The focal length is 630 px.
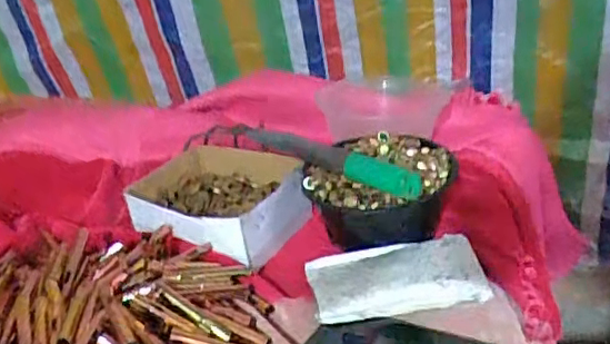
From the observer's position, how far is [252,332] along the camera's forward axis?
1.802ft

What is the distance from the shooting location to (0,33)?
967 millimetres

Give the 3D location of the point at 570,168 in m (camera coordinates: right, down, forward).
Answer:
(0.398, -0.005, 0.938)

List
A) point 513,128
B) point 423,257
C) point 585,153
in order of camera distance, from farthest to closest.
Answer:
point 585,153 > point 513,128 > point 423,257

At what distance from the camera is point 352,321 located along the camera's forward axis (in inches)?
21.94

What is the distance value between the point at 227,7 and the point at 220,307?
469 mm

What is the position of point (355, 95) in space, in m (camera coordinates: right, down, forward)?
(0.069, -0.105, 0.863)

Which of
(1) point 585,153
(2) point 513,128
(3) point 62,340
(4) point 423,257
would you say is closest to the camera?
(3) point 62,340

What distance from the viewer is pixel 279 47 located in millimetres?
921

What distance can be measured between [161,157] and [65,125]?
0.146 m

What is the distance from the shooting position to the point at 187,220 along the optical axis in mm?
639

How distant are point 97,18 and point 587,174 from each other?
0.766 meters

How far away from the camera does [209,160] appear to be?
0.774 m

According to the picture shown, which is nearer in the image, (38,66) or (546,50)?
(546,50)

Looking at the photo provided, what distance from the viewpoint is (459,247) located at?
0.615m

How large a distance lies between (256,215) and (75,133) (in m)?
0.367

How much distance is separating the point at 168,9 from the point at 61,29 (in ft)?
0.625

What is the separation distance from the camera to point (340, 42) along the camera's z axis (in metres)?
0.891

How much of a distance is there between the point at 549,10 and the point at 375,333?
0.556m

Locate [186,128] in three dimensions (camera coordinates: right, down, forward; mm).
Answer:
(-161, -59, 853)

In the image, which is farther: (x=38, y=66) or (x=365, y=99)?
(x=38, y=66)

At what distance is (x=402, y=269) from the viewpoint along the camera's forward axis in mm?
583

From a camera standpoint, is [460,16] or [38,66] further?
[38,66]
